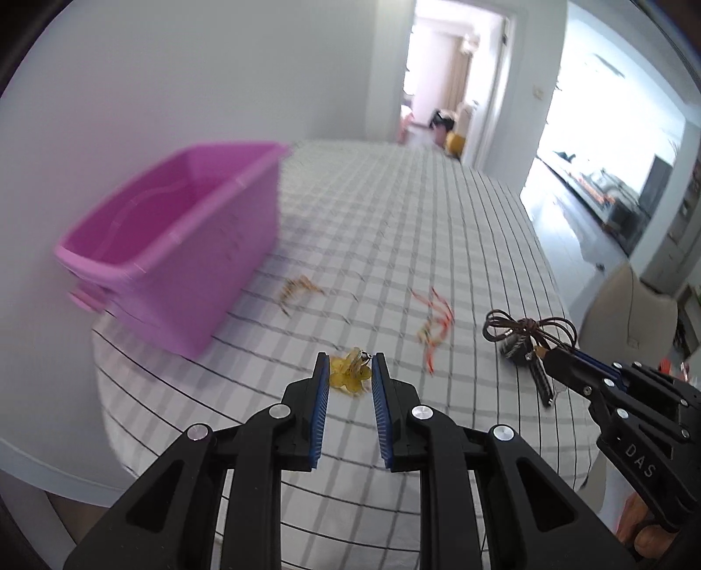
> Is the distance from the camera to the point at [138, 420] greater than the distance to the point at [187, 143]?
no
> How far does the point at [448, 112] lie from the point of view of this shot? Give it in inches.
142.0 in
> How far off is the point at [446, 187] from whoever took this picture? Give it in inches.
30.1 in
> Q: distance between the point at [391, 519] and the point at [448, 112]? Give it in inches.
197.4 in
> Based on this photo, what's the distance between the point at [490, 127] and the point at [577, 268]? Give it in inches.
64.0 in
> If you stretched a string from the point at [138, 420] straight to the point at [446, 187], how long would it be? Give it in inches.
36.6 in
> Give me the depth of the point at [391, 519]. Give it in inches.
8.2 in
